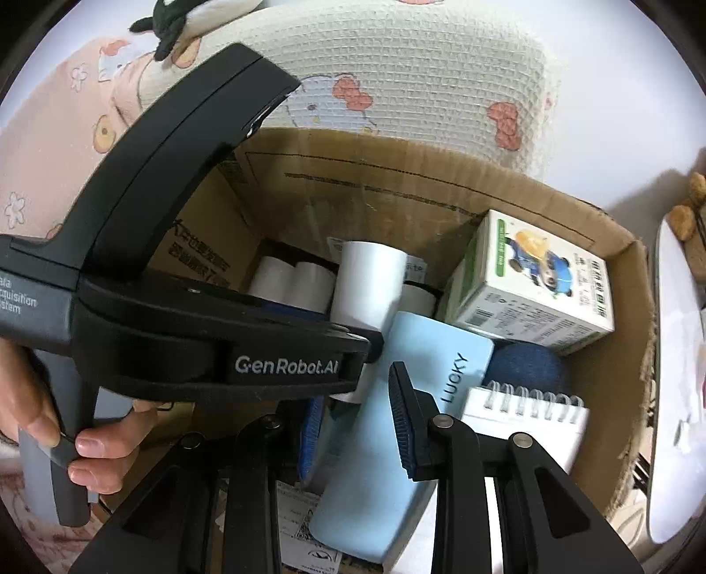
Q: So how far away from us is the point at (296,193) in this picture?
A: 18.0 cm.
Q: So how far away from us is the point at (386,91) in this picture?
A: 23.1 cm.
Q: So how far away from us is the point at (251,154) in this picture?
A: 15.6 cm.
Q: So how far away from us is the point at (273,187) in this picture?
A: 18.2 cm.
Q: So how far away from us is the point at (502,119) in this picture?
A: 21.4 cm.
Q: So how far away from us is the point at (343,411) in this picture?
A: 19.2 cm.
